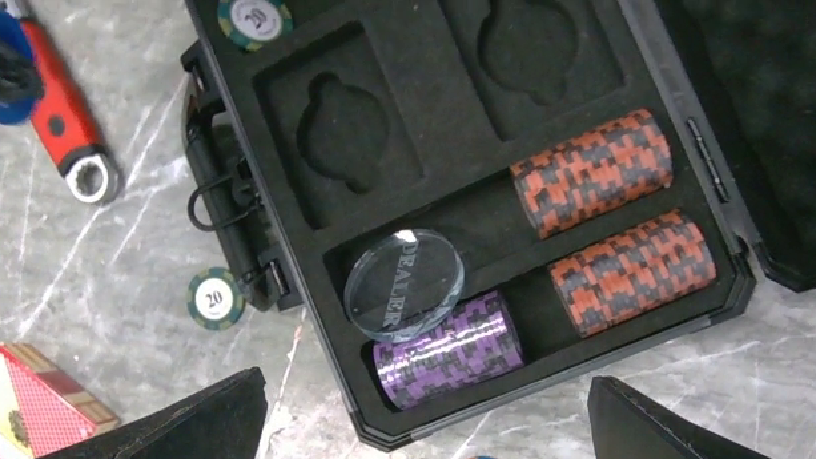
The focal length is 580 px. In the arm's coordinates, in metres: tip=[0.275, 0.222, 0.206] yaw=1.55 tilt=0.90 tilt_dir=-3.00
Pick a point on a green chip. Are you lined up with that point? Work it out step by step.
Green chip: at (217, 302)
Where the gripper would land, going straight down: (489, 358)
Gap right in the image ≈ -0.183 m
Gap up in the image ≈ 0.030 m
Image right, in the arm's axes = (cos(yaw), sin(yaw)) = (cos(1.55), sin(1.55)) = (0.021, 1.000)
Image up, in the arm's axes = (-sin(yaw), cos(yaw)) = (-1.000, 0.021)
Move = gap right × image right + gap up × image up = -0.183 × (0.021, 1.000) + 0.030 × (-1.000, 0.021) = (-0.034, -0.182) m
New position = tip + move = (0.275, 0.222) + (-0.034, -0.182) = (0.241, 0.040) m
Distance to move = √((-0.034)² + (-0.182)²) = 0.185 m
Lined up (within 0.02 m)? 0.185 ≥ 0.02, so no
